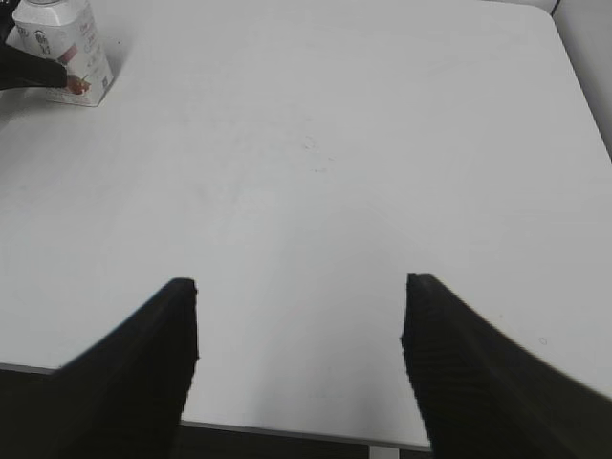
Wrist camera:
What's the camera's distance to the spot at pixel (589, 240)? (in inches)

About 16.6 in.

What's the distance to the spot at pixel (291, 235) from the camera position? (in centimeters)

About 40.2 cm.

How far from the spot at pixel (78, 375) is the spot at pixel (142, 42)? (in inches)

About 21.4 in.

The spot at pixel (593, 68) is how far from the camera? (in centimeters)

About 57.7 cm.

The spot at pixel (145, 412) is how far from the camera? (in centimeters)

About 8.4 cm.

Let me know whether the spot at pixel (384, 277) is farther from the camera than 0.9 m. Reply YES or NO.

NO.

